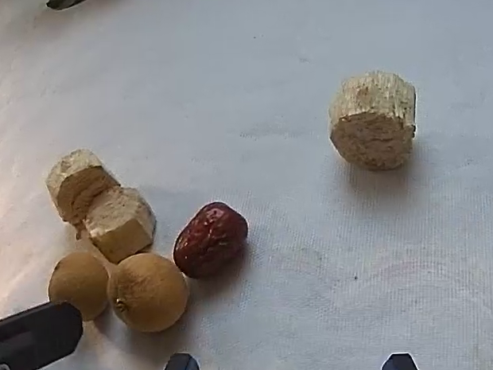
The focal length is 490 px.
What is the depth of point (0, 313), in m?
0.190
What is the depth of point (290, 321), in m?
0.155
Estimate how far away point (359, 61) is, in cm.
20.4
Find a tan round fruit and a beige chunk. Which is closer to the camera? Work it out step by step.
Tan round fruit: at (148, 288), depth ≈ 14.8 cm
Beige chunk: at (121, 220), depth ≈ 17.5 cm
Compare the depths: 14.8 < 17.5
Closer to the camera: tan round fruit
